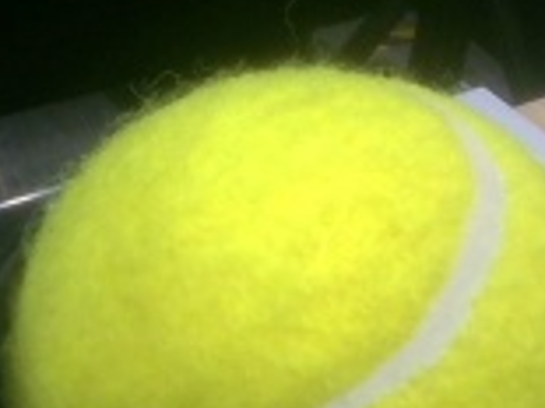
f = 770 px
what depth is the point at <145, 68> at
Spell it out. One hundred twenty-three centimetres.
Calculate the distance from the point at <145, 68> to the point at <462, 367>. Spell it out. One hundred twenty-two centimetres.
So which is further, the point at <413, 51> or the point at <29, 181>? The point at <413, 51>.
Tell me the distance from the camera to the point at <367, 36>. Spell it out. One hundred forty-four centimetres.
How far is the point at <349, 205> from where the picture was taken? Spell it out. Five centimetres.
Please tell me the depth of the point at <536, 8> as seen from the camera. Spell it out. One hundred thirty-five centimetres.
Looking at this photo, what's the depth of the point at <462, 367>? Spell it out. Five centimetres.
